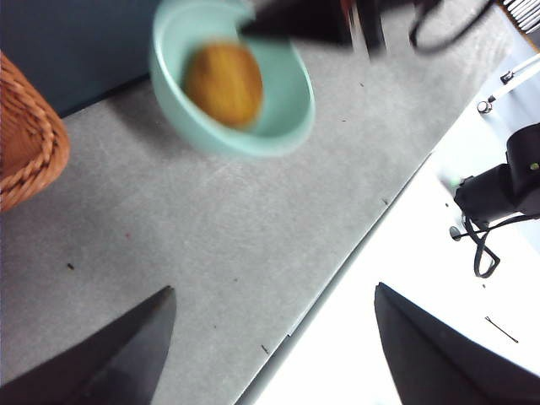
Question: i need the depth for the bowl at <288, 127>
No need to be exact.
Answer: roughly 0.32 m

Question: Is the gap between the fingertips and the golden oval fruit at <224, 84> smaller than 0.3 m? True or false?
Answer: true

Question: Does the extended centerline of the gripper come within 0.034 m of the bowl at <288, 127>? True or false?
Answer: true

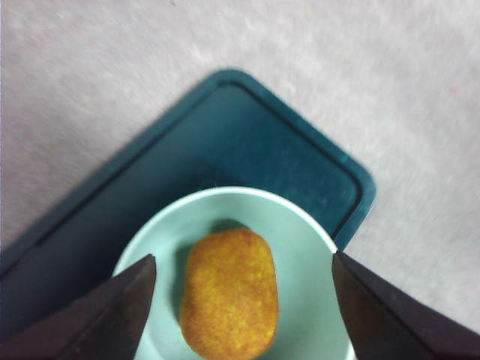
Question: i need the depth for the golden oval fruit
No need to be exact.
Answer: roughly 0.18 m

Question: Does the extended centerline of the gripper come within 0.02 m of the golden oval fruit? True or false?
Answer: false

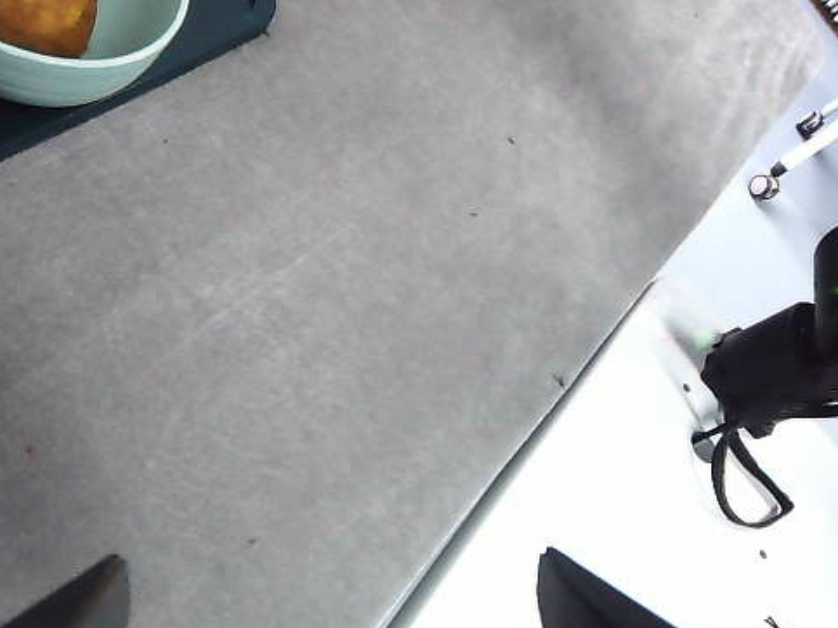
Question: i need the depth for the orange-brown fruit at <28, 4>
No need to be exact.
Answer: roughly 0.31 m

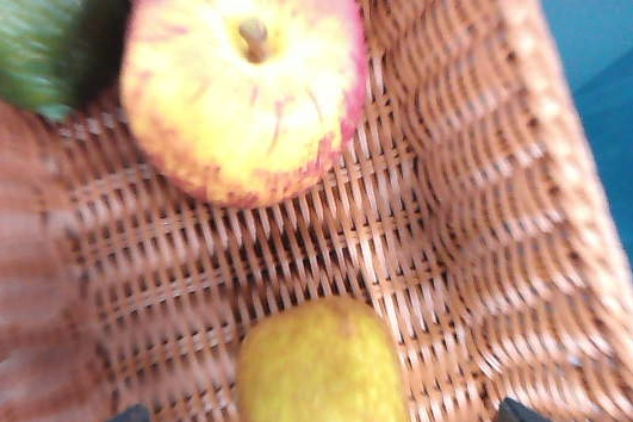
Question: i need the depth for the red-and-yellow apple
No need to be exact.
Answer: roughly 0.14 m

